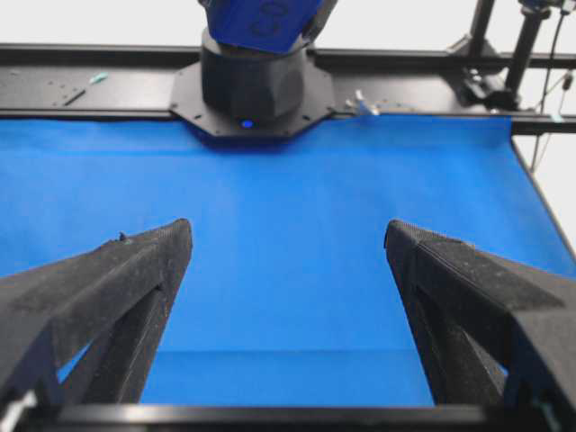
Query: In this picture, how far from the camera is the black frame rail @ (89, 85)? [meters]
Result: Approximately 0.769m.
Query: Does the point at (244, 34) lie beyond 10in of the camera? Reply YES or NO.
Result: YES
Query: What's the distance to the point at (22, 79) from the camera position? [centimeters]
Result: 77.5cm from the camera.
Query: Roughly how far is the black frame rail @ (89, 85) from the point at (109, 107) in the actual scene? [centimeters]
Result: 9.3cm
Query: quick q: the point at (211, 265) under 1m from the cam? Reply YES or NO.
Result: YES
